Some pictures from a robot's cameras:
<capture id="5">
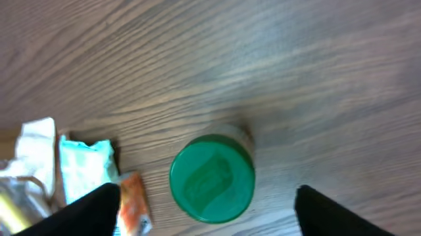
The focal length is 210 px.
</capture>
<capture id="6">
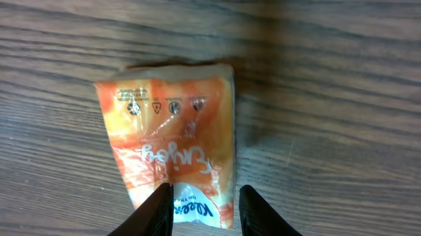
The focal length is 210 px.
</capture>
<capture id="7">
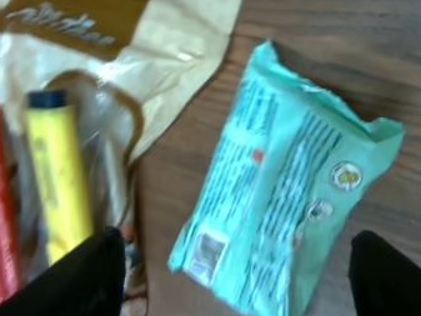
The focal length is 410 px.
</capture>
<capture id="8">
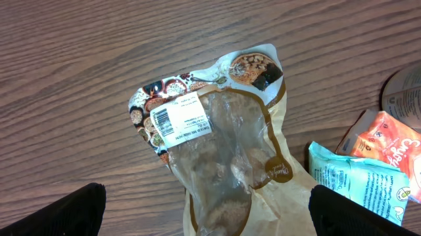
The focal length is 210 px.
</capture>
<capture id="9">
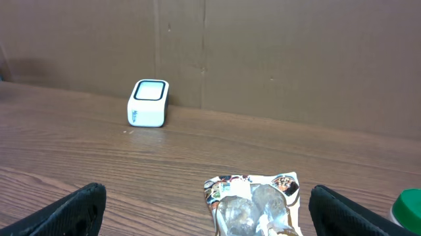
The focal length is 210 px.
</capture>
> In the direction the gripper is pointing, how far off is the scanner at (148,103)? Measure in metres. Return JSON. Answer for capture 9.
{"result_m": 0.407}
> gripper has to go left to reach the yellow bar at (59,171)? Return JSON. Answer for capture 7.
{"result": true}
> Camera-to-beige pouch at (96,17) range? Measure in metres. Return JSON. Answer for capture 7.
{"result_m": 0.199}
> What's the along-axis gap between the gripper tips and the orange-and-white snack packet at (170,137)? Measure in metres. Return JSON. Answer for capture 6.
{"result_m": 0.005}
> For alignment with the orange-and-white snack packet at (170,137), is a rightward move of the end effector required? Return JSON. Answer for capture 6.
{"result": false}
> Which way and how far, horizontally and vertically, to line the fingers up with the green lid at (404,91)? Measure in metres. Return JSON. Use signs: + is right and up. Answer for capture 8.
{"right_m": 0.165, "up_m": 0.016}
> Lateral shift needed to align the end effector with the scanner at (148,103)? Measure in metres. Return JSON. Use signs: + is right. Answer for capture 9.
{"right_m": -0.148}
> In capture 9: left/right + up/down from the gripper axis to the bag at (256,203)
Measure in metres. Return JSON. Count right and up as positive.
{"right_m": 0.064, "up_m": -0.158}
